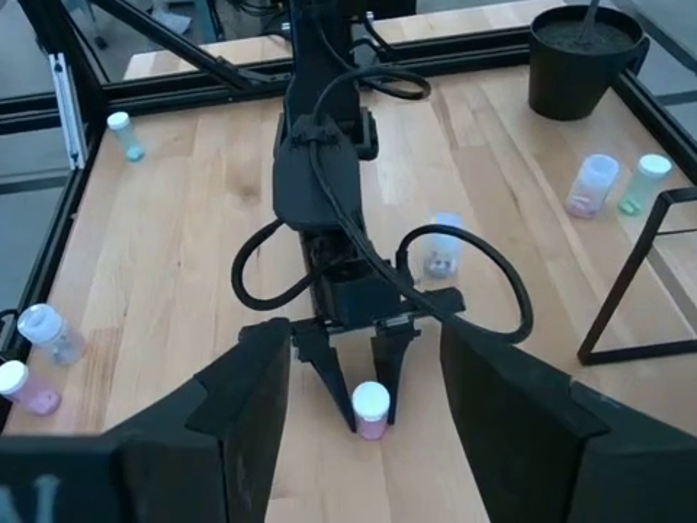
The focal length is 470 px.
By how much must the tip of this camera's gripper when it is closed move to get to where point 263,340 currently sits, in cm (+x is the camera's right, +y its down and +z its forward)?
(-2.1, -0.2, -2.0)

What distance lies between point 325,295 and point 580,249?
0.955ft

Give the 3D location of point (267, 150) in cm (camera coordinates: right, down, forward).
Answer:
(-10.8, -14.8, 61.7)

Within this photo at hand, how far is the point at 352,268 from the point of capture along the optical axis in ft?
1.09

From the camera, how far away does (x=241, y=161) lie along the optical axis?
0.60 meters

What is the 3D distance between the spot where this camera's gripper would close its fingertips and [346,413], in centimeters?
28.3

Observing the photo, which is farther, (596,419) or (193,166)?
(193,166)

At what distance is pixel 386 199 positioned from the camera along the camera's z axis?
546 mm

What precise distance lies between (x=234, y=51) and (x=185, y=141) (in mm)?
238

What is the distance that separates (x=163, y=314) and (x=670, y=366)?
1.519 feet

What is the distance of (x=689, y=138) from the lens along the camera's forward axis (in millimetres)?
553

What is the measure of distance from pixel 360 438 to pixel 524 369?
0.33 meters

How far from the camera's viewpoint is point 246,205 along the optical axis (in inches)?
21.83

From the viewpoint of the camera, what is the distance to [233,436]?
0.06 meters

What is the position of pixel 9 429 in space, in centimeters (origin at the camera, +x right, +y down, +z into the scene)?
(-30.4, 15.1, 39.9)

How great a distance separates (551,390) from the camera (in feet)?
0.24

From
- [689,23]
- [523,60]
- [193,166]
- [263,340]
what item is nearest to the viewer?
[263,340]

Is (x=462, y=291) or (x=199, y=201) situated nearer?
(x=462, y=291)

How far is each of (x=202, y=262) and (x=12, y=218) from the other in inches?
70.20

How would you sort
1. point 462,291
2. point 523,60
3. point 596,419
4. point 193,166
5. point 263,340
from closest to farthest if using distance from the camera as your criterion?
point 596,419 < point 263,340 < point 462,291 < point 193,166 < point 523,60

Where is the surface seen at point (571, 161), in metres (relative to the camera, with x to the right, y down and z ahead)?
(0.263, -0.118, 0.566)

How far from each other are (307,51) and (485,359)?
0.29 meters

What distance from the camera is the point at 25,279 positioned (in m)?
1.59

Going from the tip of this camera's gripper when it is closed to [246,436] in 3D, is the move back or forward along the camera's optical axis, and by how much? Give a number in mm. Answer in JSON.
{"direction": "back", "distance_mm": 40}

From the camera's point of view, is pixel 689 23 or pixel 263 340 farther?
pixel 689 23

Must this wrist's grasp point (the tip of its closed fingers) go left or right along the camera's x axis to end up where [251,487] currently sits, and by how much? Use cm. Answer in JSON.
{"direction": "left", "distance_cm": 2.0}

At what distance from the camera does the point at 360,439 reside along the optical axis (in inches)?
14.96
